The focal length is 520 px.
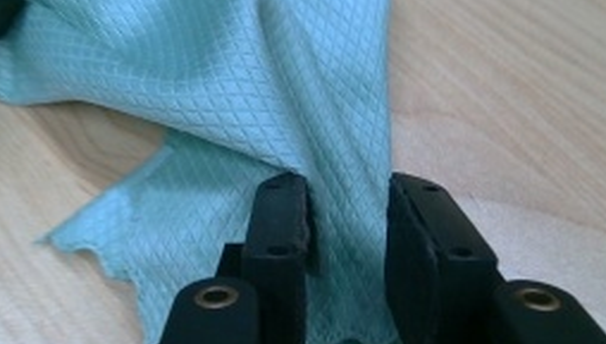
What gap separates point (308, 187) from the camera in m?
0.102

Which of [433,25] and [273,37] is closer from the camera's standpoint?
[273,37]

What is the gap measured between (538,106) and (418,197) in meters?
0.081

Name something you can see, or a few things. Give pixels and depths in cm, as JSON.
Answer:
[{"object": "cloth", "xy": [230, 46], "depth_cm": 10.7}]

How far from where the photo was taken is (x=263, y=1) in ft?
0.402

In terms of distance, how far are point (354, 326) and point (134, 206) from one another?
55 millimetres

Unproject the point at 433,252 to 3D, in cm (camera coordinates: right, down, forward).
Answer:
(1.9, 1.2, 7.5)

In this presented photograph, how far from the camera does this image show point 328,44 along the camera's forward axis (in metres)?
0.131

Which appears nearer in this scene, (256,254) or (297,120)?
(256,254)

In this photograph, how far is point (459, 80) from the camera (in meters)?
0.155

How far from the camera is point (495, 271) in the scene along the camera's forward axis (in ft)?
0.234

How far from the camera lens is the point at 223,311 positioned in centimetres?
6.6

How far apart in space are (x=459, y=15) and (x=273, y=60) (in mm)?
80

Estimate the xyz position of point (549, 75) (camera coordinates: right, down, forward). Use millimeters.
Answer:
(74, -29, 157)

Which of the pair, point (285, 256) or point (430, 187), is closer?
point (285, 256)

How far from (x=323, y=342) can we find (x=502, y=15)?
0.122 m

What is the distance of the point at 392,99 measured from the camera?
0.151 meters

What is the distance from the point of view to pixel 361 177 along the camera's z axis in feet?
0.367
